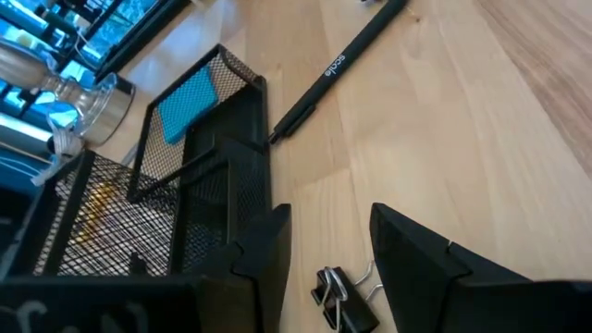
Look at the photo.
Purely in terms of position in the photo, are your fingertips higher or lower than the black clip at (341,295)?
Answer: higher
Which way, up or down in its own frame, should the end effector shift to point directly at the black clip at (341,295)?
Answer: down
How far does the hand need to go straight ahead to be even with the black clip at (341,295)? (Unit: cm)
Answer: 1.9
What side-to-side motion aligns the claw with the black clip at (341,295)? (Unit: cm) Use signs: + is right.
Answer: +1.1
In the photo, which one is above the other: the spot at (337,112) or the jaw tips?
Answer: the spot at (337,112)
